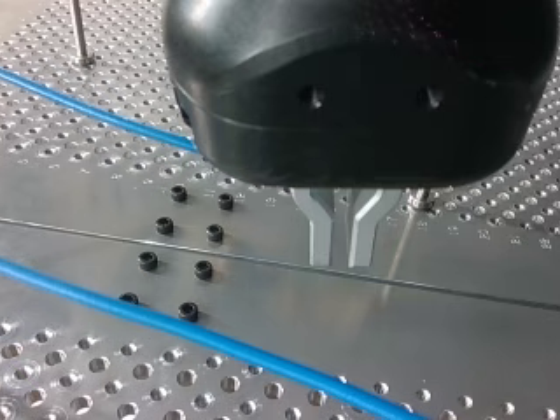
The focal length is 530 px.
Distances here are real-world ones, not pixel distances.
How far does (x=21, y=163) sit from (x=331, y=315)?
223 mm

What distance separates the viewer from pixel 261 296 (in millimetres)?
284

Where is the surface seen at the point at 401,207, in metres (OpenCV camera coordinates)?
(0.081, -0.002, 0.353)

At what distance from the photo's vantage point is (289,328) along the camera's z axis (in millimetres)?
271

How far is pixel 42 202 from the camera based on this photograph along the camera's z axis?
324 mm

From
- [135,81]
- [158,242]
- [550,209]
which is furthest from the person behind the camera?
[135,81]

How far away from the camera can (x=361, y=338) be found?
10.61 inches

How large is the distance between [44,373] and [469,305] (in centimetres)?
21.8

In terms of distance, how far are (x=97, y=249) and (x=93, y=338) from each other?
2.38 inches

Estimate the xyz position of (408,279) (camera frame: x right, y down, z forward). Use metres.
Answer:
(0.074, 0.040, 0.303)

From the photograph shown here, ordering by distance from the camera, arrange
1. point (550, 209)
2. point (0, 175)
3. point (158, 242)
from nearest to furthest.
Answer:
point (158, 242)
point (0, 175)
point (550, 209)

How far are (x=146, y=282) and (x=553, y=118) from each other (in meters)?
0.384

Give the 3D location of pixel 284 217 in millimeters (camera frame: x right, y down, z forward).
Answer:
(3, 5, 334)

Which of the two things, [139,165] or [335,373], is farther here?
[139,165]

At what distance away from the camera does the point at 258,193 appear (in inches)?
13.82

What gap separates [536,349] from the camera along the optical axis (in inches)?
10.79

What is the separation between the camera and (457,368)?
0.261m

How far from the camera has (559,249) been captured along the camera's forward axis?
335 millimetres

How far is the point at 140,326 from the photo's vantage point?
10.38 inches

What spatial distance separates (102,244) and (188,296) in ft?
0.204

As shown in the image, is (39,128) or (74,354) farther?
(39,128)

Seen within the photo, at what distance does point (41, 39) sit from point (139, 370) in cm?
35.4

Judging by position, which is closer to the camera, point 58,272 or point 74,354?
point 74,354
